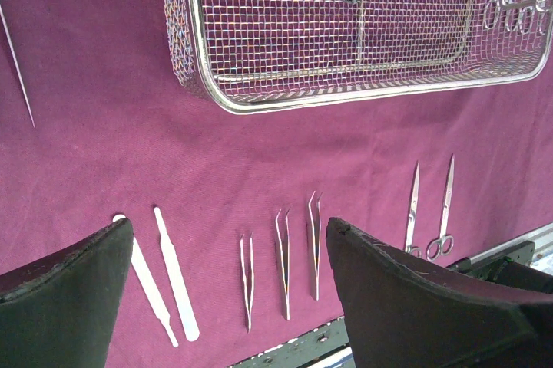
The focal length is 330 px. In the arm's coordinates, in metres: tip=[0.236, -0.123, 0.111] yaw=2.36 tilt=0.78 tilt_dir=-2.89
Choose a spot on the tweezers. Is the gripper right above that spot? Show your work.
Tweezers: pixel (282, 237)
Going straight down, the gripper lands at: (167, 181)
Error right in the picture ≈ 0.102 m
Error up in the picture ≈ -0.063 m
Picture right, in the arm's axes = (cos(yaw), sin(yaw)) = (cos(2.36), sin(2.36)) = (-0.710, 0.704)
Picture up, in the arm's axes = (-sin(yaw), cos(yaw)) = (-0.704, -0.710)
Move = error right × picture right + error up × picture up = 0.102 × (-0.710, 0.704) + (-0.063) × (-0.704, -0.710) = (-0.028, 0.117) m
New position = tip + move = (0.236, -0.123) + (-0.028, 0.117) = (0.208, -0.006) m
Length of the move = √((-0.028)² + 0.117²) = 0.120 m
Lined up (within 0.02 m)? 0.120 ≥ 0.02, so no
